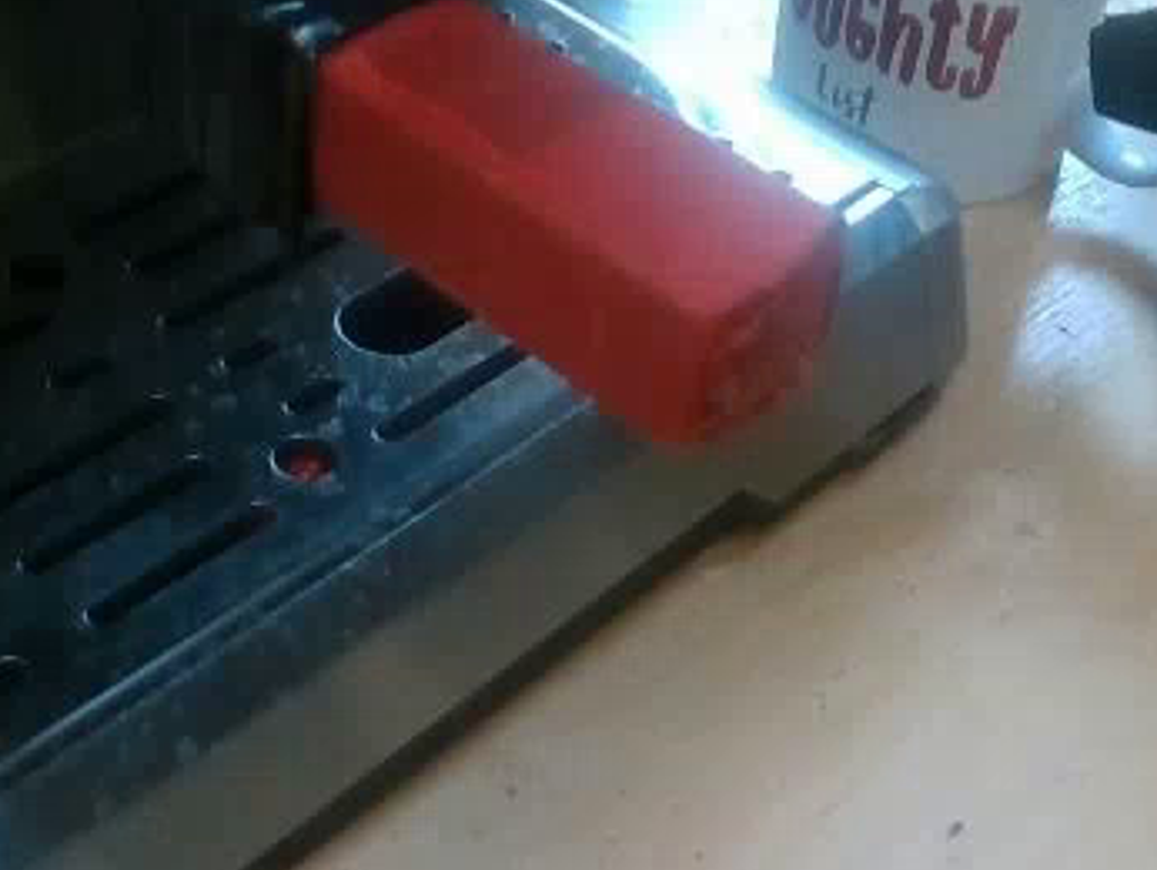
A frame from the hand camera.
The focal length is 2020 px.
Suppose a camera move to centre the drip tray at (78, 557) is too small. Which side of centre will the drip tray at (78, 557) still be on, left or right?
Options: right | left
left
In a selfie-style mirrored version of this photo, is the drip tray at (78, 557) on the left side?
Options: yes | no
no
